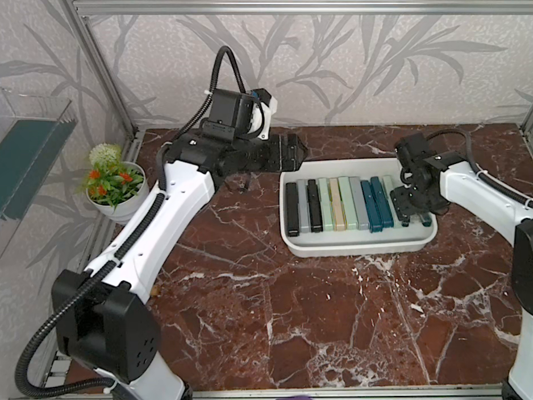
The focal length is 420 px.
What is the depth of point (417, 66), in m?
1.123
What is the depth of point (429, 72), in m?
1.135
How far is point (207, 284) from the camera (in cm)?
92.8
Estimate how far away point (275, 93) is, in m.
1.183
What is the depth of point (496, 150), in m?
1.186
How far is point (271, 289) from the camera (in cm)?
92.1
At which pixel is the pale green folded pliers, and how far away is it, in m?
(345, 184), 1.060 m
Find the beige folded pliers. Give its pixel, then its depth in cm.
(339, 221), 99.1 cm
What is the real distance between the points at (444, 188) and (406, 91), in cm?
55.7
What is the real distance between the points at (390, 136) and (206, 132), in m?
0.704
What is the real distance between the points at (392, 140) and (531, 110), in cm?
41.6
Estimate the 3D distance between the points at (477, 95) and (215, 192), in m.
0.896
